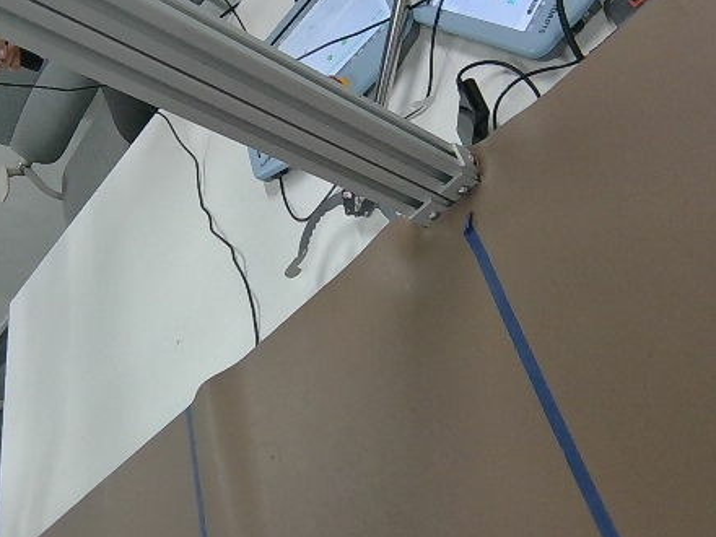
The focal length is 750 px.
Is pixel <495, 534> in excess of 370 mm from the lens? yes
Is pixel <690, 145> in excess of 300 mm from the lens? yes
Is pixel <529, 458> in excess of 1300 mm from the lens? no
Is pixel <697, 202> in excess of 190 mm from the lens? yes
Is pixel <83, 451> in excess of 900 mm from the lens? yes
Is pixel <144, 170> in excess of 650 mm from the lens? yes
